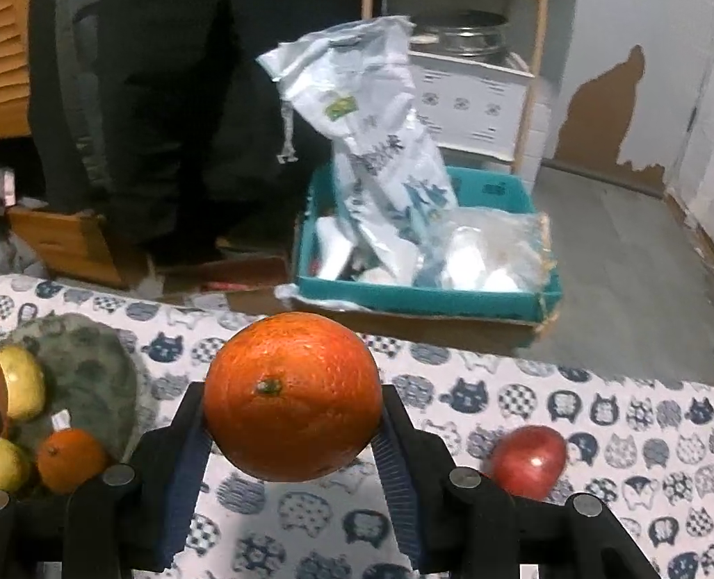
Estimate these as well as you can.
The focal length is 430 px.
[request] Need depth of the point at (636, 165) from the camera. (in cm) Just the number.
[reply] 144.2
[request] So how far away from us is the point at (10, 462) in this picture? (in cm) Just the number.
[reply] 25.8
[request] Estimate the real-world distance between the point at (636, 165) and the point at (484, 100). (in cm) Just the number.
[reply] 126.5
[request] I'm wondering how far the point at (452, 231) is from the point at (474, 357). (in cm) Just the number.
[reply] 19.9
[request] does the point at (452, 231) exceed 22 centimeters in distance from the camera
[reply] yep
